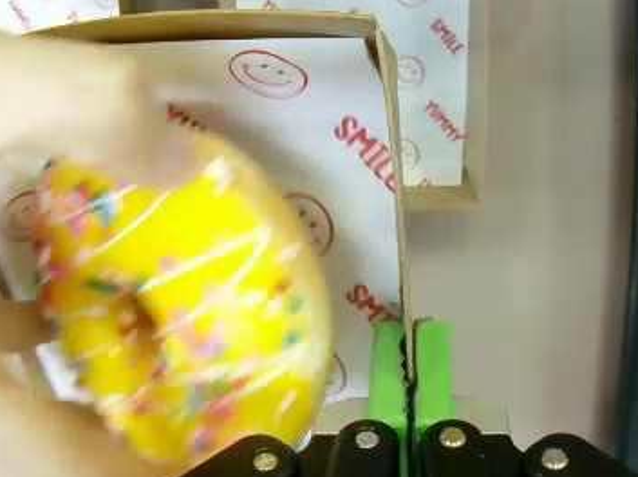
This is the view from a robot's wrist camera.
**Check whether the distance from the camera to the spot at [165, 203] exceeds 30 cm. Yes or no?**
No.

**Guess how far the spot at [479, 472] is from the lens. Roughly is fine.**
9 cm.

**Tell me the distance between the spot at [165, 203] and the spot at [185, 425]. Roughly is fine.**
6 cm.

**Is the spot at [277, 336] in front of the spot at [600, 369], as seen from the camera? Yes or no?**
Yes.

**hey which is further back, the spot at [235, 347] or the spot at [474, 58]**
The spot at [474, 58].

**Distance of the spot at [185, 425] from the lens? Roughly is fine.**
16 cm.

